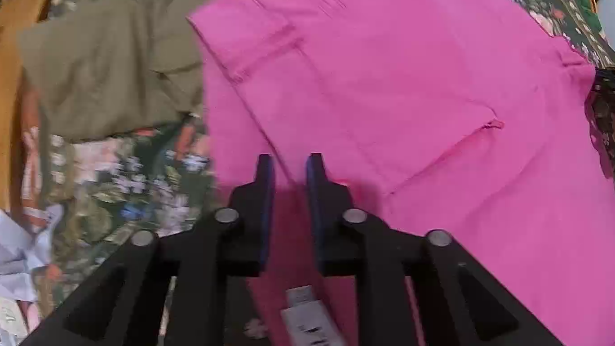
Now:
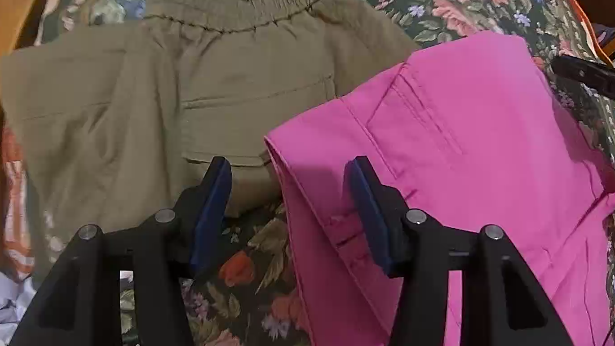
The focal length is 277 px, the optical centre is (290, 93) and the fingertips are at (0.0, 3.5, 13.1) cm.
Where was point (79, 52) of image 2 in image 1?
[80, 18]
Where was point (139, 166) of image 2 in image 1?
[121, 80]
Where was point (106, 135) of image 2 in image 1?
[98, 66]
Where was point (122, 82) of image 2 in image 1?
[110, 30]
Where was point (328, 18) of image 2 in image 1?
out of view
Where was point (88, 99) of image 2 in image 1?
[86, 46]
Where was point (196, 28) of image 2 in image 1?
out of view
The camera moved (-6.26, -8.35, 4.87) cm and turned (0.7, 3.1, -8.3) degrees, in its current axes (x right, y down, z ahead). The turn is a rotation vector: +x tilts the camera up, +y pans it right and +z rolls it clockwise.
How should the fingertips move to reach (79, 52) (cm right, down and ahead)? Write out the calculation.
In image 1: (80, 18)
Lens distortion: too large to triangulate
Depth ≈ 18.1 cm
Right of the camera ≈ -17.8 cm
Down from the camera ≈ -3.4 cm
Offset = (right, down, depth) − fingertips = (-17.8, -3.4, 18.1) − (0.0, 3.5, 13.1) = (-17.8, -6.9, 5.0) cm
Would the fingertips close on that exact spot? no
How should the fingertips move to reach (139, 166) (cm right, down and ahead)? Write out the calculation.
In image 1: (121, 80)
Lens distortion: too large to triangulate
Depth ≈ 16.8 cm
Right of the camera ≈ -10.5 cm
Down from the camera ≈ 5.0 cm
Offset = (right, down, depth) − fingertips = (-10.5, 5.0, 16.8) − (0.0, 3.5, 13.1) = (-10.5, 1.5, 3.7) cm
Would the fingertips close on that exact spot? no
